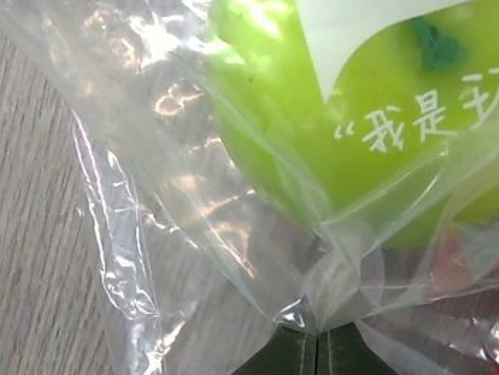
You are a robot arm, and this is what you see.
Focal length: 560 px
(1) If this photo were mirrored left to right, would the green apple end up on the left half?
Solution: yes
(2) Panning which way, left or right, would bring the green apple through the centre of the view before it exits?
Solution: right
